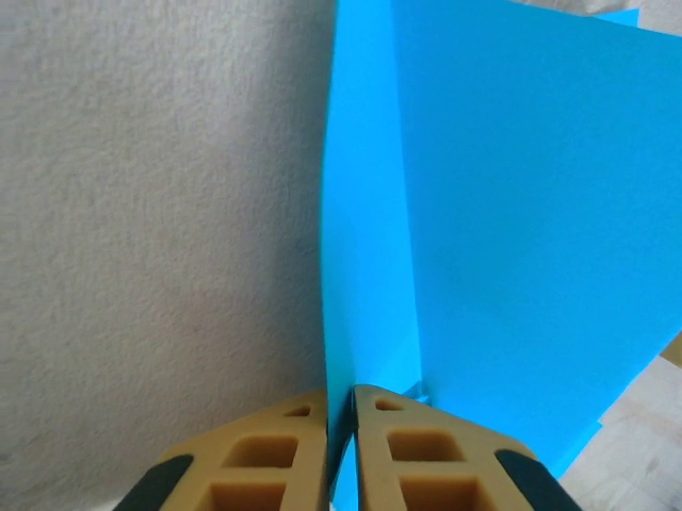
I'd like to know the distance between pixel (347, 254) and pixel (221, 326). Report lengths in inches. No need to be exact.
~1 in
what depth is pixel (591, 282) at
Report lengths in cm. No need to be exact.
I'd say 10 cm.
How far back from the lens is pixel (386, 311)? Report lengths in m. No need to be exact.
About 0.10 m from the camera.
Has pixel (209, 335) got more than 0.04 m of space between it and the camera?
Yes
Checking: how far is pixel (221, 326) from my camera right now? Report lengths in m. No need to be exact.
It's roughly 0.08 m from the lens.
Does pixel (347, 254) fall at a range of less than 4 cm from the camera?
No
